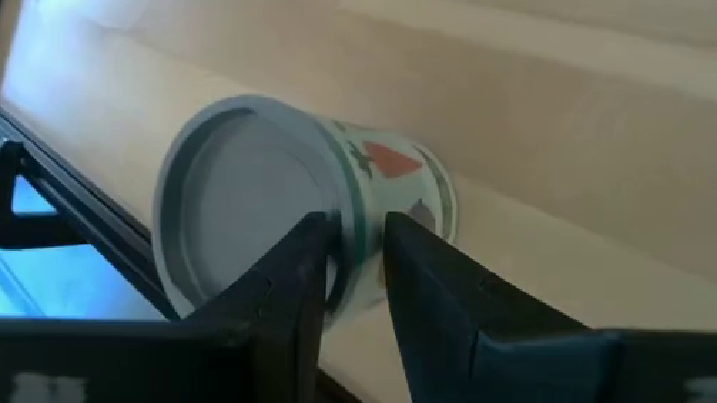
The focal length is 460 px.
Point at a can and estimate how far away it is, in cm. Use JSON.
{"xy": [268, 163], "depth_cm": 12.0}
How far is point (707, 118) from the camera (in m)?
0.13
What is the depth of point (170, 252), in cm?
13.3
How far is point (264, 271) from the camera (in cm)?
7.3
